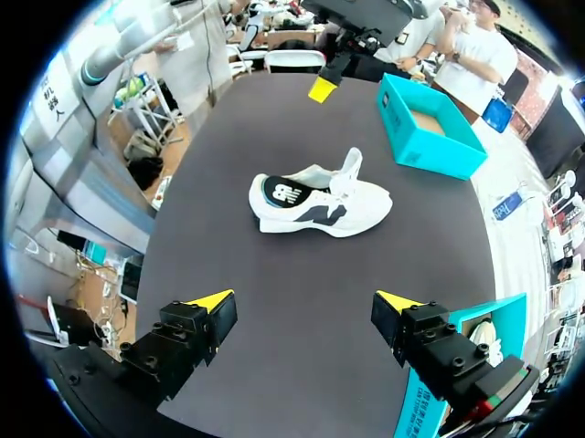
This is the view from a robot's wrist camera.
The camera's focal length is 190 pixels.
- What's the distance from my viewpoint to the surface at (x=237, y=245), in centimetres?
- about 38.3 cm
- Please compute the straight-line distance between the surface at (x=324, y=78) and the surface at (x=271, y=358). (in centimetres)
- about 44.9 cm
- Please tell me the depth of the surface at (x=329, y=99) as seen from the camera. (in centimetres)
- about 61.3 cm
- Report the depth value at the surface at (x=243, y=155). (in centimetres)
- about 48.5 cm
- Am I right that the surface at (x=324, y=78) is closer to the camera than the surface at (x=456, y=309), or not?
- yes
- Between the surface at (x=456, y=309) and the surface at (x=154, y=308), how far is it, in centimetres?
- about 71.1 cm
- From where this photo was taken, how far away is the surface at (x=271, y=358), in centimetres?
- about 29.4 cm
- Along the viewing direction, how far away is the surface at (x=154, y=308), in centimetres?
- about 31.1 cm
